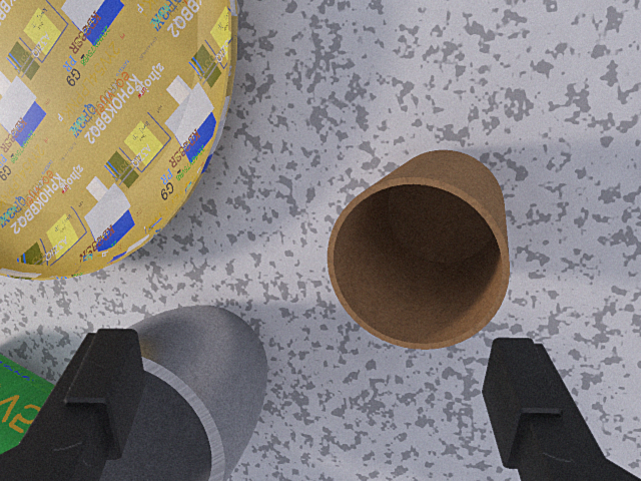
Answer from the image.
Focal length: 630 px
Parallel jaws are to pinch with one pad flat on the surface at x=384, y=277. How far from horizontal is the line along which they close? 3°
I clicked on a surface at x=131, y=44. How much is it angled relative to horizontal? 0°
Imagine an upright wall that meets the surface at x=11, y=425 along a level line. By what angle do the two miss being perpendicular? 70°
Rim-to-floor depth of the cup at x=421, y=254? 60 millimeters
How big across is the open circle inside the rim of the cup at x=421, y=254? 48 millimeters
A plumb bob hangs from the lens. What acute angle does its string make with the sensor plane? 64°
